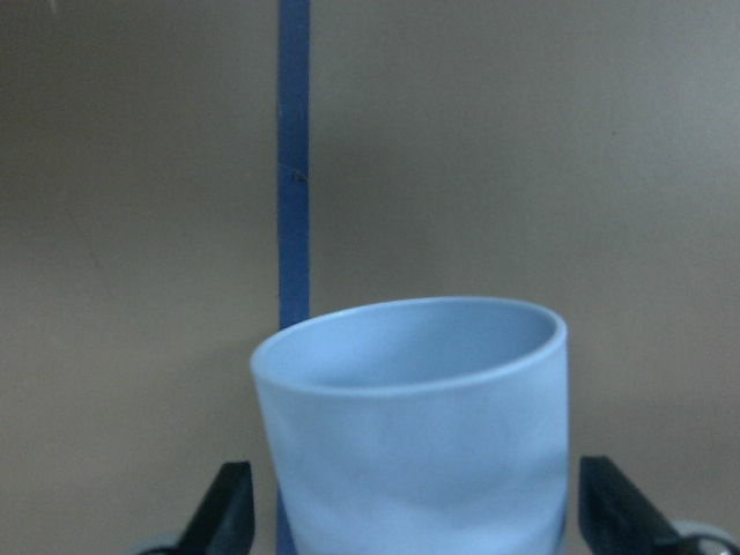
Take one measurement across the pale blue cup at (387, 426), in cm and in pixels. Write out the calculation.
Real size ~ 9.4 cm
Edge pixels: (265, 426), (568, 426)
Size in the image = 568 - 265 = 303 px
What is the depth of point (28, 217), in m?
0.177
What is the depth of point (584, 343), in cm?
19.2
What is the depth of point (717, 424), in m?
0.197
